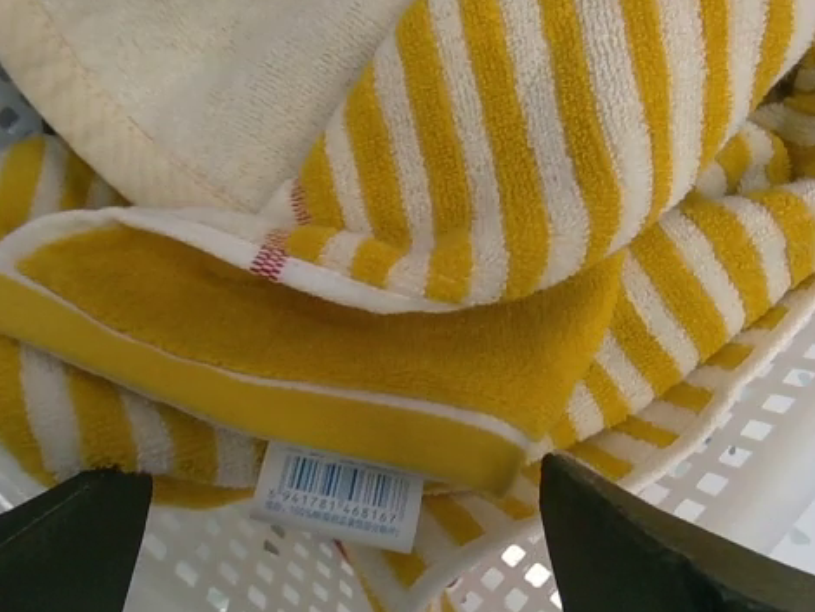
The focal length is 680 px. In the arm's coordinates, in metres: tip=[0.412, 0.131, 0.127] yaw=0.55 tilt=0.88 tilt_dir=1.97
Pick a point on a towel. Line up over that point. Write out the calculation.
Towel: pixel (573, 179)
Where the gripper would land: (341, 469)
Offset right in the image: about 0.047 m
Offset up in the image: about 0.063 m
Image right, in the arm's axes = (cos(yaw), sin(yaw)) = (cos(0.55), sin(0.55)) = (0.853, 0.523)
Image up, in the arm's axes = (-sin(yaw), cos(yaw)) = (-0.523, 0.853)
Move = offset right * image right + offset up * image up = 0.047 * (0.853, 0.523) + 0.063 * (-0.523, 0.853) = (0.007, 0.078) m
New position = tip + move = (0.412, 0.131) + (0.007, 0.078) = (0.419, 0.209) m
Length of the move = sqrt(0.007^2 + 0.078^2) = 0.078 m
Lined up already (within 0.02 m)? 0.078 >= 0.02, so no
